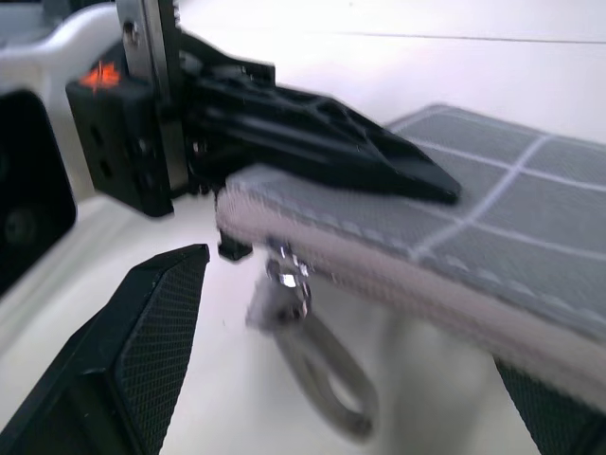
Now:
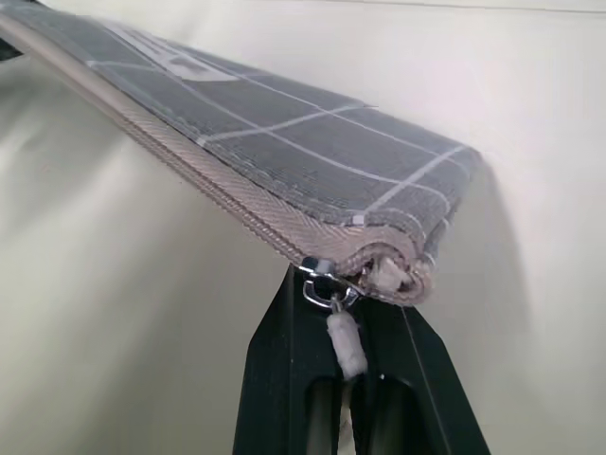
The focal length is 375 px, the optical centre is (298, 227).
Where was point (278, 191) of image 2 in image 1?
moved
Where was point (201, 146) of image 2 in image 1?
moved
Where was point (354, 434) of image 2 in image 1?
on the gripper
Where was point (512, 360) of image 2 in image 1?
out of view
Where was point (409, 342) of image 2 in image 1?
on the gripper
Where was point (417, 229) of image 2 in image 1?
moved
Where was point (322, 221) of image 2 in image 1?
moved
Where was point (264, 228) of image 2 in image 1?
moved
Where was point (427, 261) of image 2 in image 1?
moved
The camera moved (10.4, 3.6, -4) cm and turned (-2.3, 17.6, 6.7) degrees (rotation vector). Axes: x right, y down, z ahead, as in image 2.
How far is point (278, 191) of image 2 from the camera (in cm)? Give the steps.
Match in image 1: it moved, so can't triangulate
Estimated depth ≈ 8.0 cm
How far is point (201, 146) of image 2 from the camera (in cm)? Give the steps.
Match in image 1: it moved, so can't triangulate
Estimated depth ≈ 8.8 cm
